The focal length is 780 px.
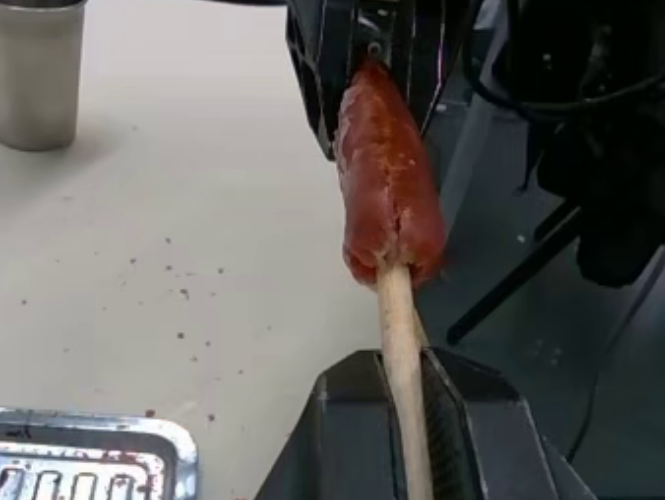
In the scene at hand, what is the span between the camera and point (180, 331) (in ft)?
1.132

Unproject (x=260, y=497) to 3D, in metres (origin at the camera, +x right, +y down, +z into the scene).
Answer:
(-0.007, 0.023, 0.069)

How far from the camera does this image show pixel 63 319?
33.7 centimetres

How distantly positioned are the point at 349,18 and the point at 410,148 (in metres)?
0.049

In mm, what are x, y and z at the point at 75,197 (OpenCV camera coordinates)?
(-139, -27, 423)

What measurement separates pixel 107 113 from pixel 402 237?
0.431 meters

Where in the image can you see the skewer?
(408, 441)

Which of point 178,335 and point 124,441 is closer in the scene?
point 124,441

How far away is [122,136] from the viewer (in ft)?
1.600

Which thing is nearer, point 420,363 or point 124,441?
point 420,363

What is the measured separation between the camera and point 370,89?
15.6cm

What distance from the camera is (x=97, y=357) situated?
1.049 feet

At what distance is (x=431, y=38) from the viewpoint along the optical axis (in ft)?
0.614

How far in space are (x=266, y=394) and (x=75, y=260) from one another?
0.124m

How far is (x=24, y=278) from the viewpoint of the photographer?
357mm

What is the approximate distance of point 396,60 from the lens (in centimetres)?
18.2

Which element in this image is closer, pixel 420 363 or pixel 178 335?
pixel 420 363

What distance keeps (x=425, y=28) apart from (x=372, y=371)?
12.2 centimetres
